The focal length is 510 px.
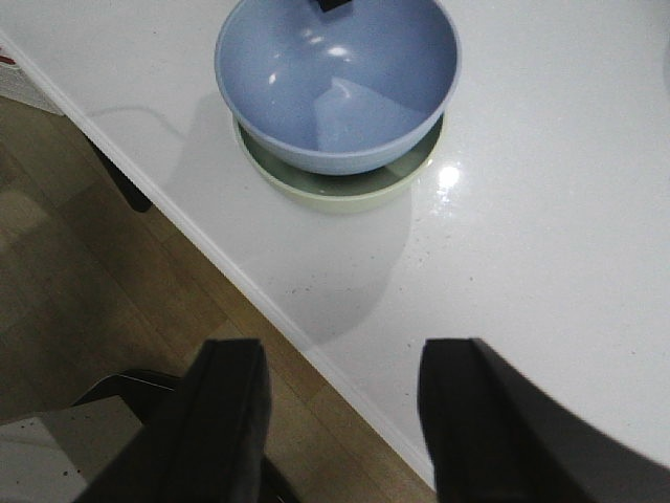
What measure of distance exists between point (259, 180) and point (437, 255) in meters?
0.136

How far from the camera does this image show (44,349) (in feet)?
3.568

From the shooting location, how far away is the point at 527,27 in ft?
1.412

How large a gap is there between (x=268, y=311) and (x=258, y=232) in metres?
0.058

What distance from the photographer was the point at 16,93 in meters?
1.311

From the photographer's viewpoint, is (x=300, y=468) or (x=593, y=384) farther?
(x=300, y=468)

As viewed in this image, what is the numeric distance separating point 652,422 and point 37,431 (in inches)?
26.18

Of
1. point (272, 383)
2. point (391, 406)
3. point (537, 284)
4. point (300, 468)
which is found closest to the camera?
point (391, 406)

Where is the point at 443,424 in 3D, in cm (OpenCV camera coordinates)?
(1.9, 3.2, 9.0)

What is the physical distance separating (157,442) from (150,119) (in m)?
0.355

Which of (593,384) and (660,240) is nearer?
(593,384)

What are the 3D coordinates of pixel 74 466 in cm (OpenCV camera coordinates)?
(-31.7, 28.0, 64.2)

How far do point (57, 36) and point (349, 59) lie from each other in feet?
0.824

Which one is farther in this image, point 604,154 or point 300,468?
point 300,468

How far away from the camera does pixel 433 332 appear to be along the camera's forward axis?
1.067 ft

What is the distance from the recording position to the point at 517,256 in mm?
346

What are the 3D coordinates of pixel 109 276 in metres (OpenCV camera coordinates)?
(-0.494, 0.081, 1.152)

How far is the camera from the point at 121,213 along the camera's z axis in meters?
1.215

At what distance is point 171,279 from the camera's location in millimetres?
1147

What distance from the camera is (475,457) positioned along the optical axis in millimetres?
79

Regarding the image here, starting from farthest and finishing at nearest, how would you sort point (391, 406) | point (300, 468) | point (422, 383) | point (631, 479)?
point (300, 468) > point (391, 406) > point (422, 383) > point (631, 479)

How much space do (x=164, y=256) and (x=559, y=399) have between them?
1.005 metres

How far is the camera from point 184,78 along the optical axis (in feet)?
1.341
